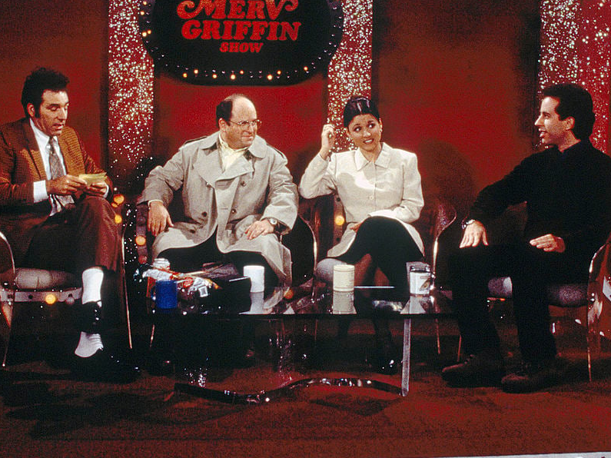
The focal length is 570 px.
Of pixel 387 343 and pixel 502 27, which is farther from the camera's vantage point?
pixel 502 27

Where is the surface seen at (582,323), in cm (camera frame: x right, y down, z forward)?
(186, 63, 385)

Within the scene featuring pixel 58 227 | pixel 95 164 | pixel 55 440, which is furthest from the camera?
pixel 95 164

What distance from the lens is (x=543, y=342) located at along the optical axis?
2.83 m

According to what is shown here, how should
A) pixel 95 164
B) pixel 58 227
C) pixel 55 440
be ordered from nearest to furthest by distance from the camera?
pixel 55 440
pixel 58 227
pixel 95 164

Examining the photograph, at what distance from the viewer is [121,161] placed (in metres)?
3.66

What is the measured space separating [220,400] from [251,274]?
66 cm

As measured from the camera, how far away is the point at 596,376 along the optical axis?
9.78ft

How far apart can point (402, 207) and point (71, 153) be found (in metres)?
2.10

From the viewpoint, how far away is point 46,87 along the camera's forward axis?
3539 mm

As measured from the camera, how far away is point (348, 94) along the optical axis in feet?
12.3

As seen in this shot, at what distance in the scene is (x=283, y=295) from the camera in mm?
2903

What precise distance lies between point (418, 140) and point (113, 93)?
2.01m

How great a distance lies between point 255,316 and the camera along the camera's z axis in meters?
2.43

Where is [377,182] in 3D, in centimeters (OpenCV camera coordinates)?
(47, -30, 368)

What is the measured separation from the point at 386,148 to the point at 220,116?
1107mm

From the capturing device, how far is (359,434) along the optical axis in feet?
7.46

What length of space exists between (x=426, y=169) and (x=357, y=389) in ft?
5.52

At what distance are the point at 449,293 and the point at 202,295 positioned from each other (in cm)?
139

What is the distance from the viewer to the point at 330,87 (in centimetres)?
374

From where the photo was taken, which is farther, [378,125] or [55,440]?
[378,125]

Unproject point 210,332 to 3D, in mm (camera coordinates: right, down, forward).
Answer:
(-573, 621, 3415)
